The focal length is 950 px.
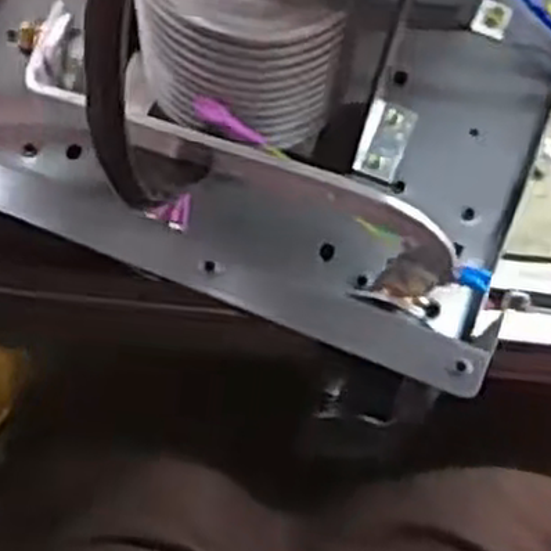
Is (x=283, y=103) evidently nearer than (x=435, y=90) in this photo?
Yes

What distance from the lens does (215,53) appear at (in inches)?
14.13

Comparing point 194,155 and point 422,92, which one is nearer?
point 194,155

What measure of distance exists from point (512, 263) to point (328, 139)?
0.110 m

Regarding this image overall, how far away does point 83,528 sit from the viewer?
56.9 cm

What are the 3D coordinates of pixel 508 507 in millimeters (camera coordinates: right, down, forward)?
(132, 131, 535)

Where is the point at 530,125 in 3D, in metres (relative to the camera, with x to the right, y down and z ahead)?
(0.122, -0.072, 0.463)

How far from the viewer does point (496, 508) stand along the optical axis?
0.536m

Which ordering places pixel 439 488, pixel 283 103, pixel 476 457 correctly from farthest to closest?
pixel 476 457, pixel 439 488, pixel 283 103

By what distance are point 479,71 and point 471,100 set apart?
17mm

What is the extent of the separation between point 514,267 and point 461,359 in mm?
140

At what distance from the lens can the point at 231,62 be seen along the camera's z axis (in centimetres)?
36.0

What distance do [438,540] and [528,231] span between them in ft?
0.631

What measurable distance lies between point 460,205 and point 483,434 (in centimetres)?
22.2

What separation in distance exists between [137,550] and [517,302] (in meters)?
0.277

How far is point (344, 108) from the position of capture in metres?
0.440

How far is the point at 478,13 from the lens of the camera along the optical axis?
18.80 inches

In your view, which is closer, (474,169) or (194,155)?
(194,155)

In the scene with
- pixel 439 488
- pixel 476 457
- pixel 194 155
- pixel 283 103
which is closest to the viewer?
pixel 194 155

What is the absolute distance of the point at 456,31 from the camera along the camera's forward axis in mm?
480

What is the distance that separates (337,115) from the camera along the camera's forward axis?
1.445 feet

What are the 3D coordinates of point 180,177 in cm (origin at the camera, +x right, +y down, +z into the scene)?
(-3.4, -3.5, 34.3)

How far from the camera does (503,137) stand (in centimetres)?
46.2
